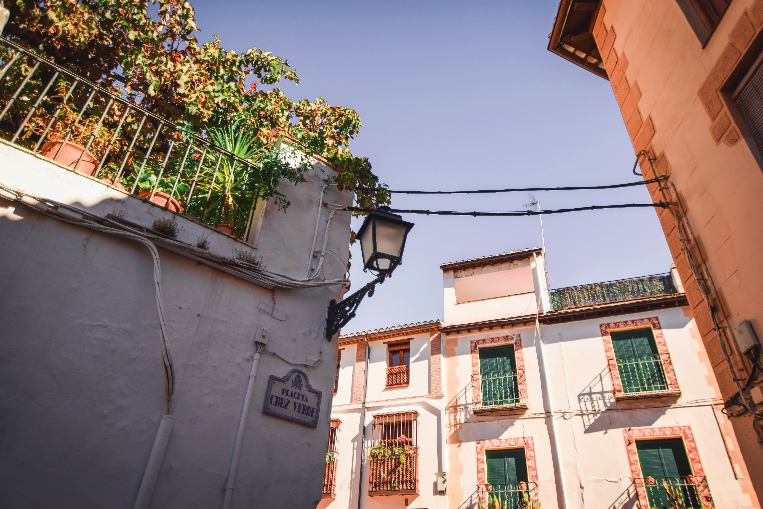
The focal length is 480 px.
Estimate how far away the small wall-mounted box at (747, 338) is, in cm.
463.3
